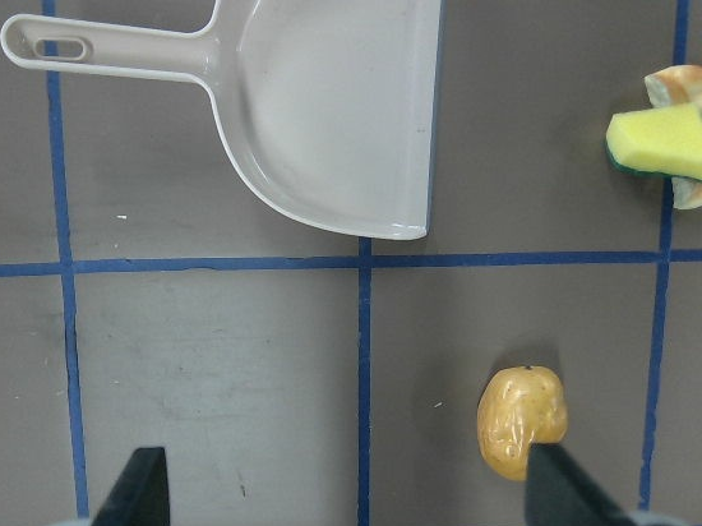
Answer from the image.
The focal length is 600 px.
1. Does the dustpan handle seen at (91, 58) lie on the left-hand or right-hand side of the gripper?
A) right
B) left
B)
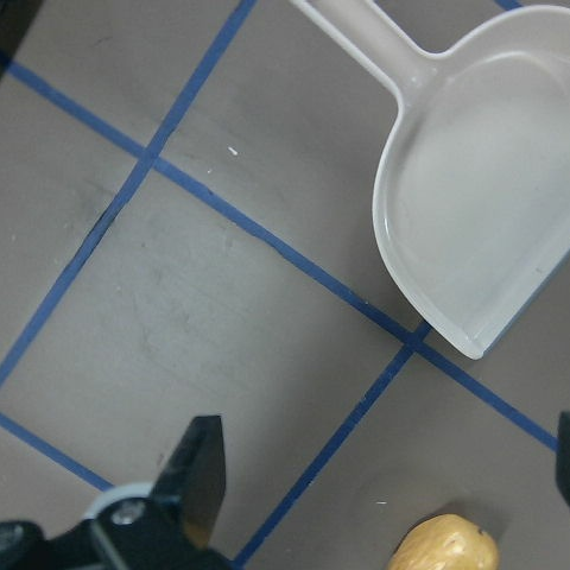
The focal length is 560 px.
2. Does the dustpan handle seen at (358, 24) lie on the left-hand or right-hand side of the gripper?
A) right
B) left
B)
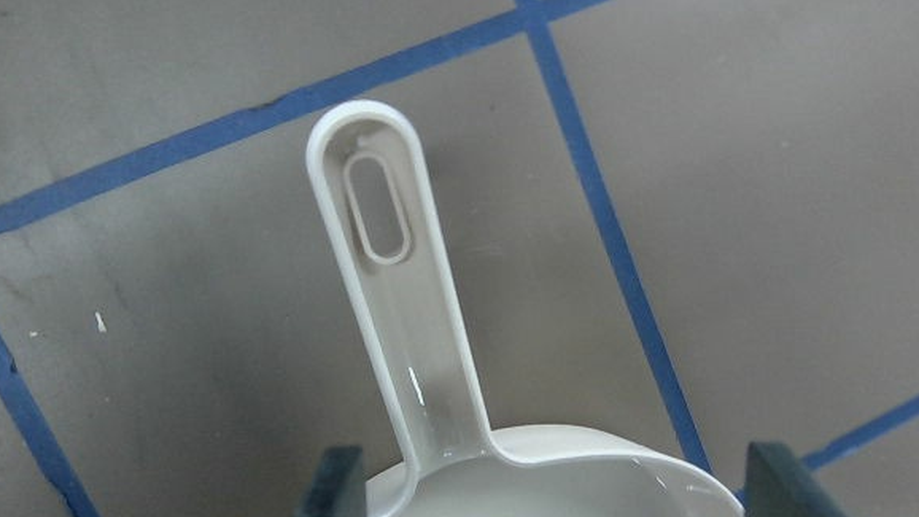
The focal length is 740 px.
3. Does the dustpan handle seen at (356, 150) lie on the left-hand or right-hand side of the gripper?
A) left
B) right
A)
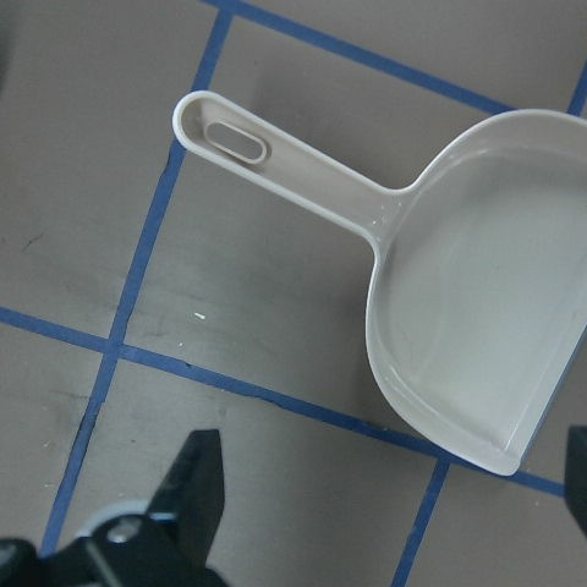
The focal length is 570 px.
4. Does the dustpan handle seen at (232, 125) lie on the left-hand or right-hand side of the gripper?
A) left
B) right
A)
